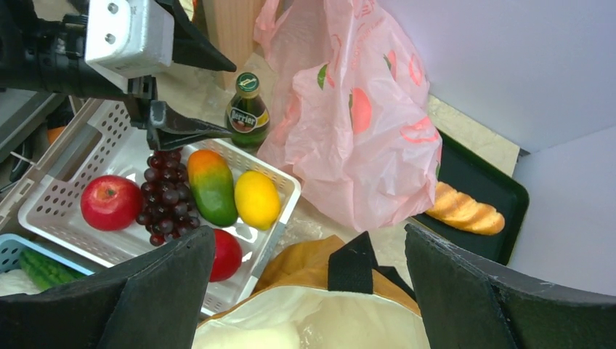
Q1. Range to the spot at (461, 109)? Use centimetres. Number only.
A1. 63.6

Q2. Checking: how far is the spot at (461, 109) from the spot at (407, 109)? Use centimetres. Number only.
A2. 29.7

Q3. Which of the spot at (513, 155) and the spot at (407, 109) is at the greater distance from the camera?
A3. spot at (513, 155)

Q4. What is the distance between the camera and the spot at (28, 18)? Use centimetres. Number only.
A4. 22.2

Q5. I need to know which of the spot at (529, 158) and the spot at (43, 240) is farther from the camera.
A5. spot at (529, 158)

